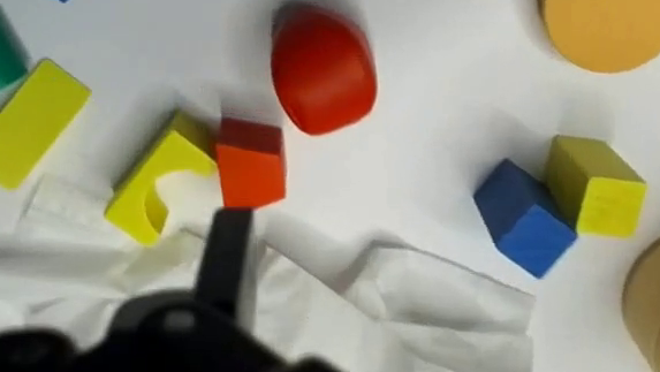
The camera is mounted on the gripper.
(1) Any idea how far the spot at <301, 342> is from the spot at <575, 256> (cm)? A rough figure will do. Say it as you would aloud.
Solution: Seventeen centimetres.
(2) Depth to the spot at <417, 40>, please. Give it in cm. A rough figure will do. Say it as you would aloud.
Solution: Forty-three centimetres.
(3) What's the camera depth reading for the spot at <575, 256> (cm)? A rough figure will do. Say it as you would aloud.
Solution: Forty-nine centimetres.
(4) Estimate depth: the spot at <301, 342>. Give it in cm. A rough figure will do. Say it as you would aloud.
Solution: Forty-four centimetres.
